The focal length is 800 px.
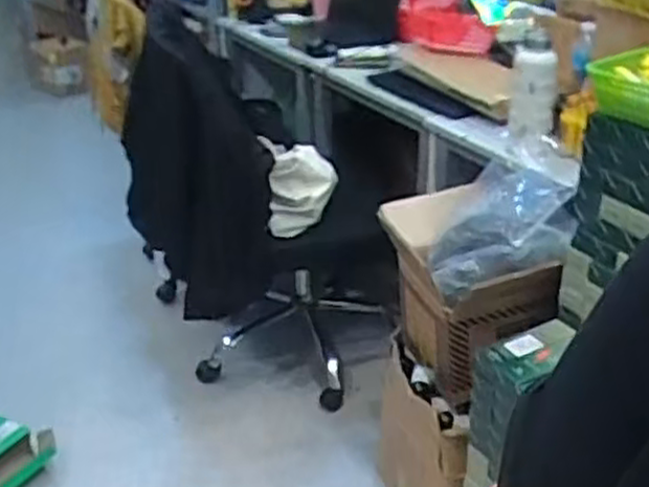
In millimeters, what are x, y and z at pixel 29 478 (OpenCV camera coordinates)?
(-660, 526, 1858)

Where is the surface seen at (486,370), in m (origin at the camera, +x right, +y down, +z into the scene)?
(0.276, 0.216, 1.357)

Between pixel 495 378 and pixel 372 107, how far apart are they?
3.247 feet

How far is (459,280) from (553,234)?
0.643ft

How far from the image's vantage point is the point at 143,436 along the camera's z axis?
1.993 meters

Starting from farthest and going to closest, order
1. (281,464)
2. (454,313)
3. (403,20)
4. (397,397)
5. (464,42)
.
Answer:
1. (403,20)
2. (464,42)
3. (281,464)
4. (397,397)
5. (454,313)

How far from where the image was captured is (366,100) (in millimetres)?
2115

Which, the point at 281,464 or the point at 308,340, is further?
the point at 308,340

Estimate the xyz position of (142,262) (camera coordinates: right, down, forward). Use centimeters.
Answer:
(-54.3, 5.6, 244.7)

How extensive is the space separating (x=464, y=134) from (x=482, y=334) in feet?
1.762

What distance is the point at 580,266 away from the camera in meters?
1.336

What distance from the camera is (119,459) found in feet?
6.290

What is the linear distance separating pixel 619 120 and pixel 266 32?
1.512 meters

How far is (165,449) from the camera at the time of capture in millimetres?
1926

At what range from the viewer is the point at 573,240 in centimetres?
134.1

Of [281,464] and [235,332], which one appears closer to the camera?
[281,464]

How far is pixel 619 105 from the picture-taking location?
3.948 ft

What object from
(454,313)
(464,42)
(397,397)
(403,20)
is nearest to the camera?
(454,313)

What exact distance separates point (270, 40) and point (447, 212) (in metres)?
1.102

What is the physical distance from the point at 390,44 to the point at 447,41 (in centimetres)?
20.6

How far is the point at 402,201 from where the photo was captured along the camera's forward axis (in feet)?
5.476

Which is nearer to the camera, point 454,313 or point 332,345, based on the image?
point 454,313

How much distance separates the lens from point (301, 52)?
2.384 metres
